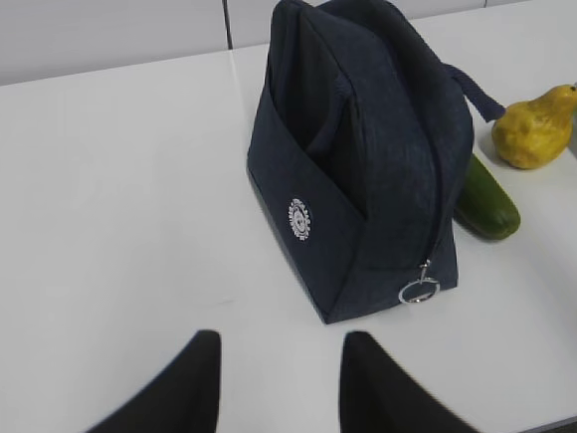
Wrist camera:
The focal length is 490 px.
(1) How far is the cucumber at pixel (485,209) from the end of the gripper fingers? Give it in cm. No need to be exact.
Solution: 37 cm
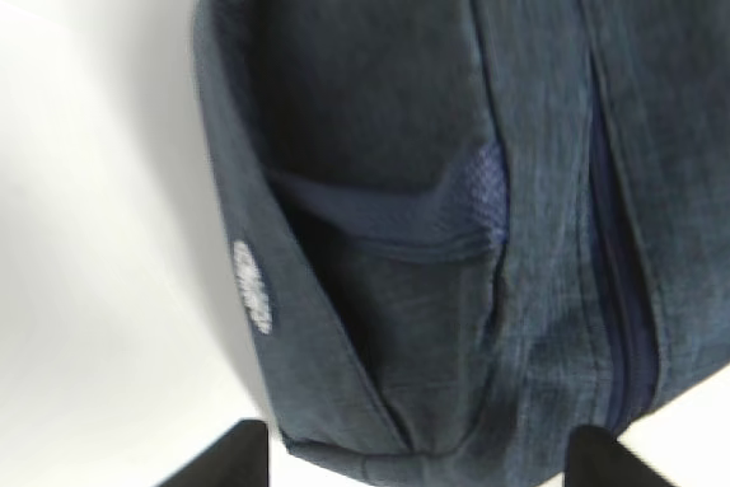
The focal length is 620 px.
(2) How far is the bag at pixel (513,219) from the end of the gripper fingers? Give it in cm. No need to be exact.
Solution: 5 cm
